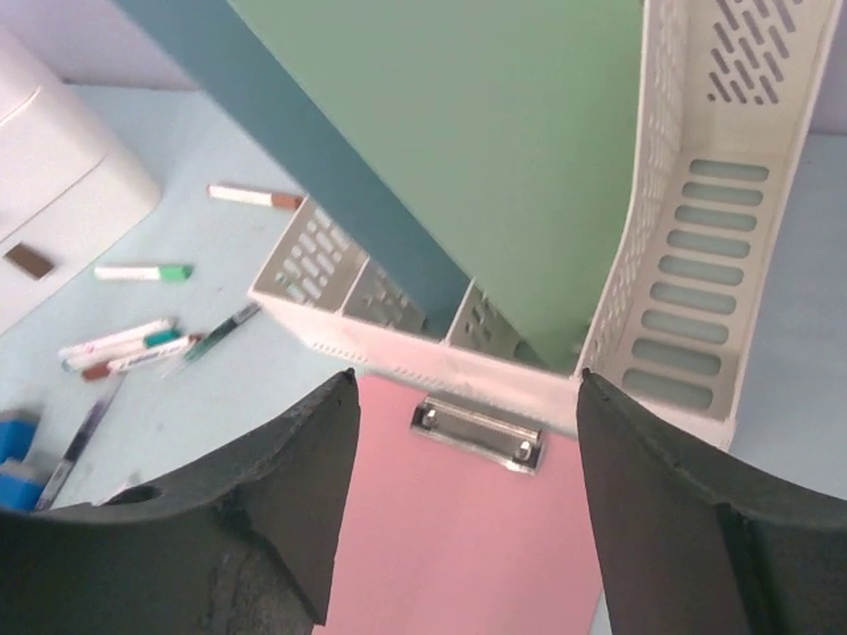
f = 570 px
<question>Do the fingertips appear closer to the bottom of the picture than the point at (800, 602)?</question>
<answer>Nope.</answer>
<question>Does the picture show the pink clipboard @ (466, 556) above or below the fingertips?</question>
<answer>Below.</answer>
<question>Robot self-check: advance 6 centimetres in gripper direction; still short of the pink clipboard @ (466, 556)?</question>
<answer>Nope.</answer>
